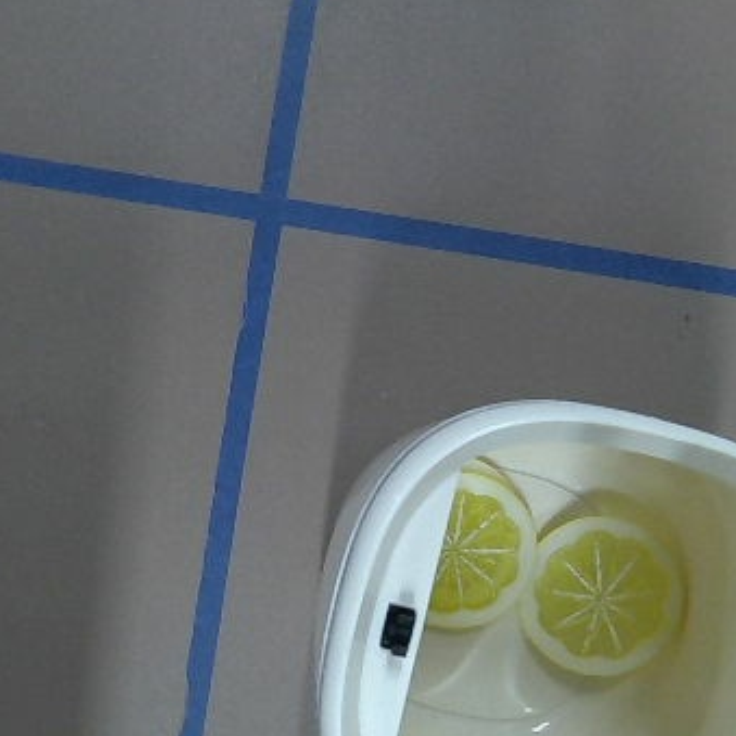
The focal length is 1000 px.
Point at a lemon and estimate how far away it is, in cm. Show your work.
Position in the image: (604, 600)
Opposite edges: (584, 675), (627, 522)
Apparent size = sqrt((627 - 584)**2 + (675 - 522)**2) = 159 px
Real size ~ 5.9 cm
Depth = focal length * real size / apparent size = 1000 * 5.9 / 159 = 37.1 cm
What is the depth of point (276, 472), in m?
0.385
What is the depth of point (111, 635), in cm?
38.8
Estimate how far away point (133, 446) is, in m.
0.383
